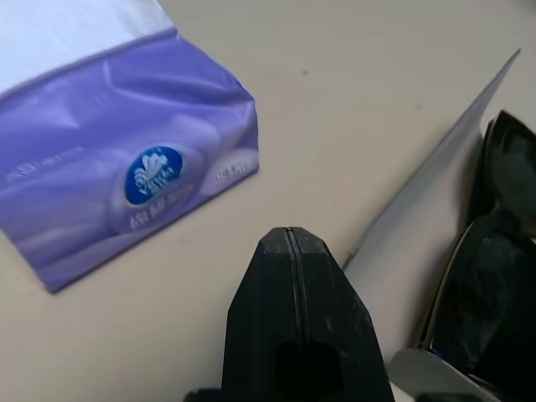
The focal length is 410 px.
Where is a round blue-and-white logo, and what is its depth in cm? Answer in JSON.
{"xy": [156, 168], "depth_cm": 16.3}
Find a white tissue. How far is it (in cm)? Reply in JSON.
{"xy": [86, 5], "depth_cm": 17.2}
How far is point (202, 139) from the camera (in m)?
0.173
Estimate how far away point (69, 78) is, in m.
0.163
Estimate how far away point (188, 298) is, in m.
0.164
